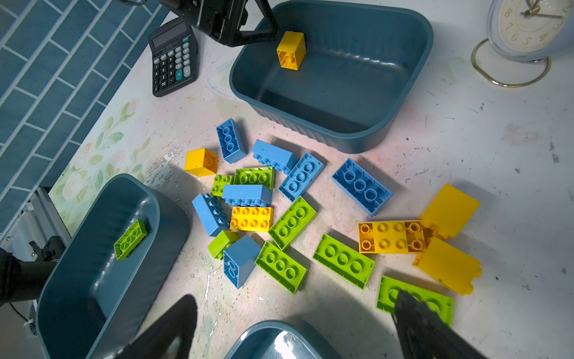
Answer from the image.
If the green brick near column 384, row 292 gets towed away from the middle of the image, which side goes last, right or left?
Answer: left
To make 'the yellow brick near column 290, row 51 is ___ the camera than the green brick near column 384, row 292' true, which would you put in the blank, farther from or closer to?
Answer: farther from
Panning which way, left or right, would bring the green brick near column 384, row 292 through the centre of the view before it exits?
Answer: right
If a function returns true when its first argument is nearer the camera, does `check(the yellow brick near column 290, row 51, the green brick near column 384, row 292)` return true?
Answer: no
